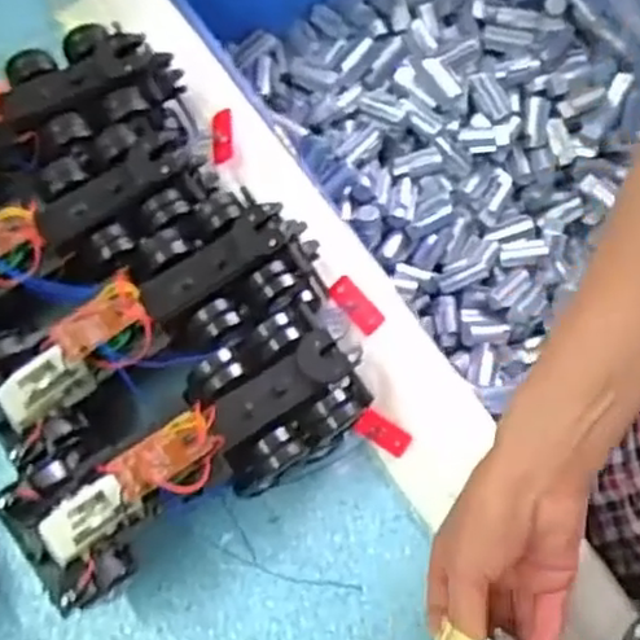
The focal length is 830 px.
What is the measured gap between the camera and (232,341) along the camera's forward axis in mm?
461

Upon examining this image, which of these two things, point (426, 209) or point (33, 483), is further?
point (426, 209)

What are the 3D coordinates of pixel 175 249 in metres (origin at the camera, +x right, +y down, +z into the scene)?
(-0.081, -0.040, 0.476)

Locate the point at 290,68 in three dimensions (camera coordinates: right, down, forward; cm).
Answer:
(-2.8, -24.6, 82.8)

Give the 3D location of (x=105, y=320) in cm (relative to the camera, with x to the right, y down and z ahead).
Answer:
(-10.9, 0.1, 43.3)

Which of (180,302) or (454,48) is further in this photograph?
(454,48)

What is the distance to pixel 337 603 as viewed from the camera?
0.470 metres

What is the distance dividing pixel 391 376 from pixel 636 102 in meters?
0.519

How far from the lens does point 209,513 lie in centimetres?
48.3

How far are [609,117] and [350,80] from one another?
270 millimetres

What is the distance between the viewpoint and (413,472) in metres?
0.489

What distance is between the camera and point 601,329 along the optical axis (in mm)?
382

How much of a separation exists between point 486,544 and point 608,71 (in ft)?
2.090

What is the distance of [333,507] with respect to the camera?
1.593 feet

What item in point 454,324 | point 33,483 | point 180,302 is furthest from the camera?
point 454,324

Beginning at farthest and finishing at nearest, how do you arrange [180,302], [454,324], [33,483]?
[454,324] > [180,302] > [33,483]

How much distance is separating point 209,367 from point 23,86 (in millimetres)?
209

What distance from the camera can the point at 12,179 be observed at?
0.526 meters

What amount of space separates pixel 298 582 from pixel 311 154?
1.452ft

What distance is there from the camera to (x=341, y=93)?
0.830 metres

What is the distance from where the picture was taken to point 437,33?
0.853 m

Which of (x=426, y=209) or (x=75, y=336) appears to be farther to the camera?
(x=426, y=209)

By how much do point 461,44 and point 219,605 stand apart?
604 millimetres
